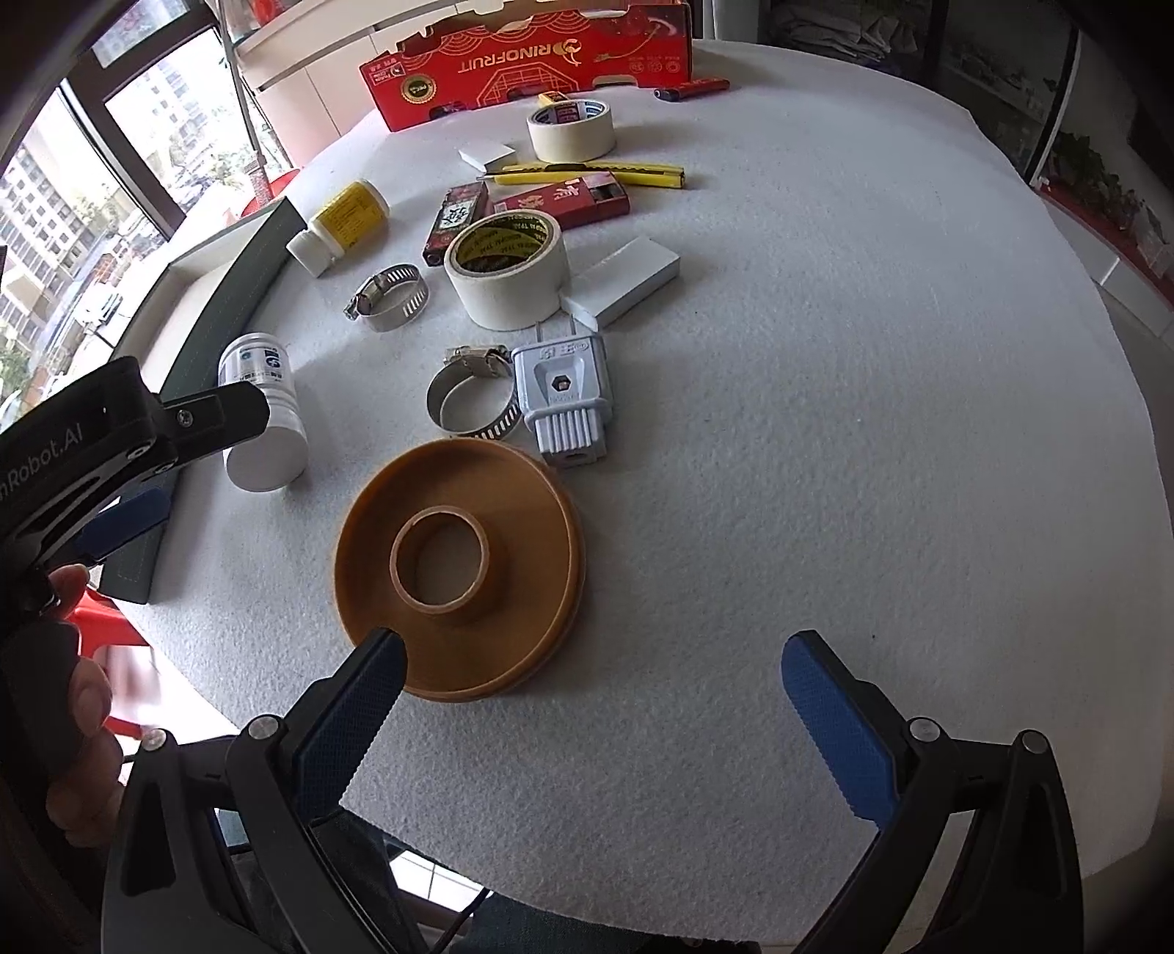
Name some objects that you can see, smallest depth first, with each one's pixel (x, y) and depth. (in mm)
brown plastic spool: [524, 594]; 128 mm
metal hose clamp: [462, 364]; 161 mm
white tape roll: [530, 310]; 165 mm
small white box: [596, 297]; 165 mm
small red box: [586, 199]; 185 mm
yellow utility knife: [662, 175]; 192 mm
metal hose clamp: [389, 299]; 195 mm
yellow pill bottle: [359, 208]; 197 mm
white tape roll: [571, 130]; 197 mm
small red box: [464, 205]; 199 mm
small white box: [486, 157]; 221 mm

